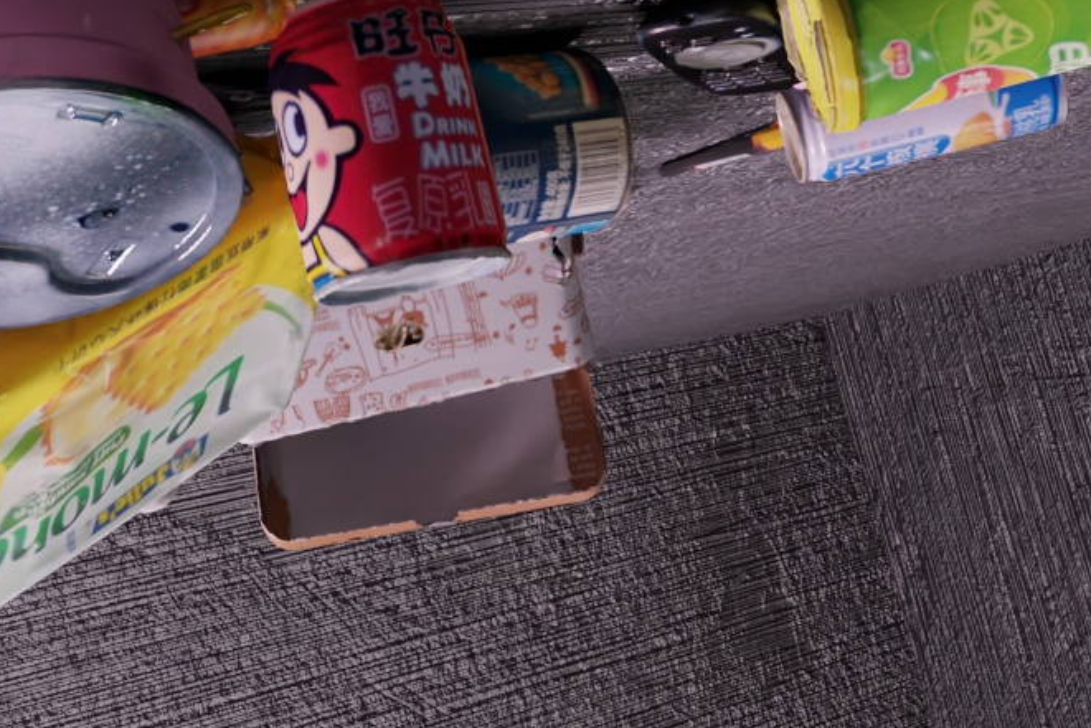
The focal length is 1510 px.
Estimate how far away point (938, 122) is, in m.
0.749
